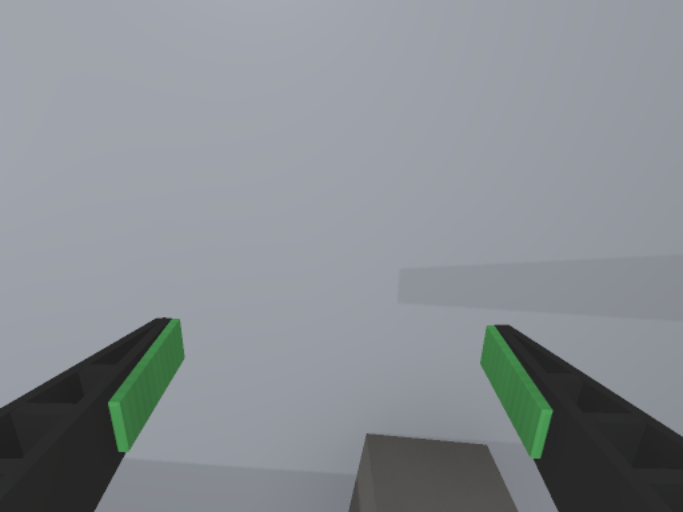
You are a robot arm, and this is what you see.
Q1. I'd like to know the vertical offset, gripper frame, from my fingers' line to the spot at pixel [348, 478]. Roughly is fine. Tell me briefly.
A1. Nudge it 8 centimetres down.

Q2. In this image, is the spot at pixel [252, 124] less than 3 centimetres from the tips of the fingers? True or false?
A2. false

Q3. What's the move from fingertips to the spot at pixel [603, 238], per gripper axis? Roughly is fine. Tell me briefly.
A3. Move 8 centimetres to the right, 1 centimetre up and 3 centimetres forward.

